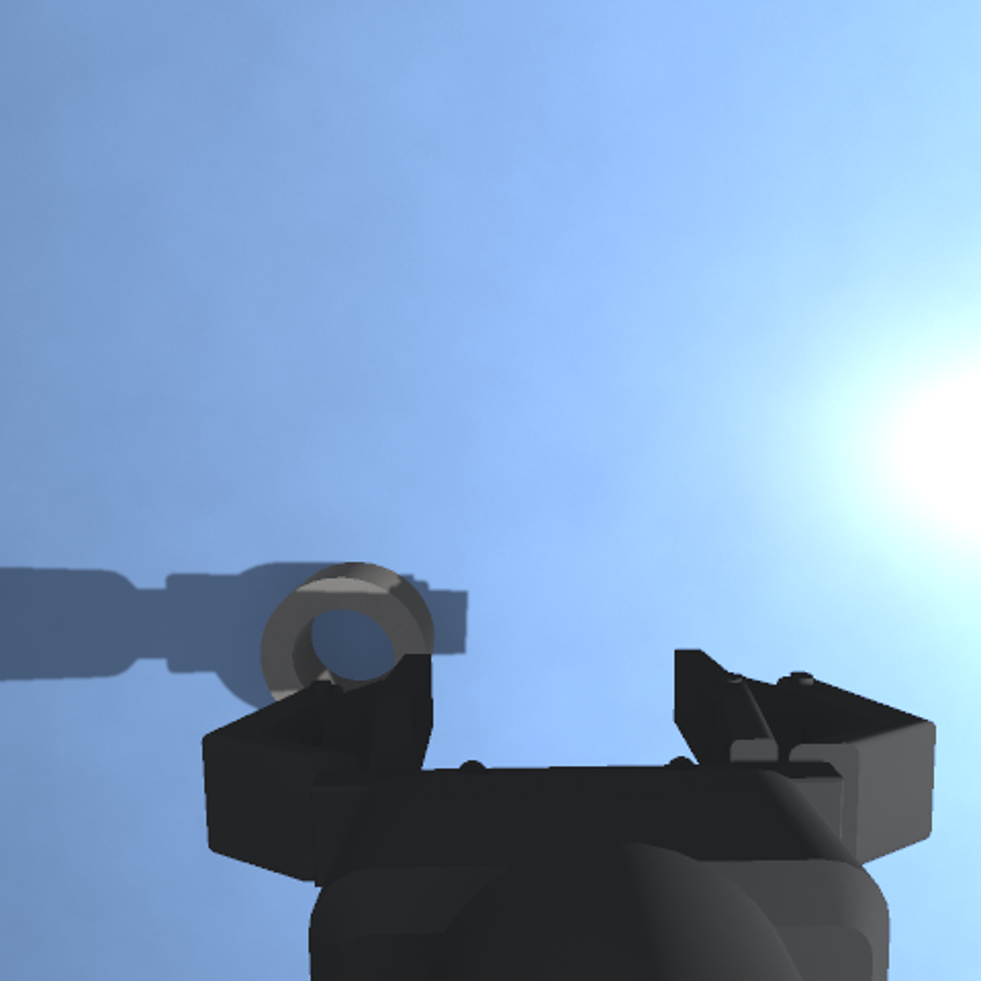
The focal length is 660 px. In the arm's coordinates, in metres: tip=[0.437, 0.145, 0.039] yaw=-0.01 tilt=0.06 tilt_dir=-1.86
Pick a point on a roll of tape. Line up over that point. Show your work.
Roll of tape: at (352, 591)
Where the gripper would land: (545, 614)
Offset right in the image: about -0.060 m
Offset up in the image: about 0.014 m
Image right, in the arm's axes = (cos(yaw), sin(yaw)) = (cos(-0.01), sin(-0.01)) = (1.000, -0.010)
Image up, in the arm's axes = (-sin(yaw), cos(yaw)) = (0.010, 1.000)
Move = offset right * image right + offset up * image up = -0.060 * (1.000, -0.010) + 0.014 * (0.010, 1.000) = (-0.060, 0.015) m
New position = tip + move = (0.437, 0.145) + (-0.060, 0.015) = (0.377, 0.160) m
Length of the move = sqrt((-0.060)^2 + 0.015^2) = 0.062 m
Lined up before the move (within 0.02 m)? 0.062 >= 0.02, so no
